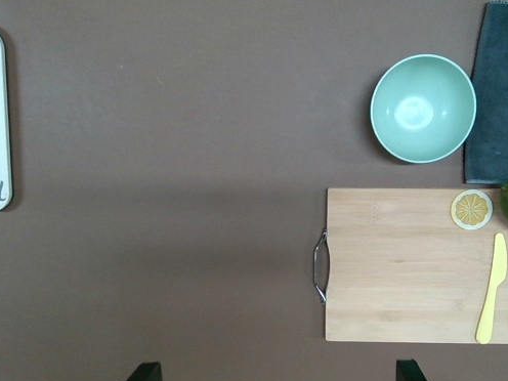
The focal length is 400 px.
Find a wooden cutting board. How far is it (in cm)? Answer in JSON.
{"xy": [416, 268], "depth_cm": 58.5}
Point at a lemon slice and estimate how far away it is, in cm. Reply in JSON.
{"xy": [472, 208], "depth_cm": 56.2}
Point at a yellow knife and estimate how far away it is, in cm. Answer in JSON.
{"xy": [492, 288], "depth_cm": 58.6}
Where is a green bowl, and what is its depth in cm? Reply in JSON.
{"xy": [423, 109], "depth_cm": 54.3}
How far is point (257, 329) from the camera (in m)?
0.619
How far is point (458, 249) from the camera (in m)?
0.577
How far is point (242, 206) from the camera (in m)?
0.583
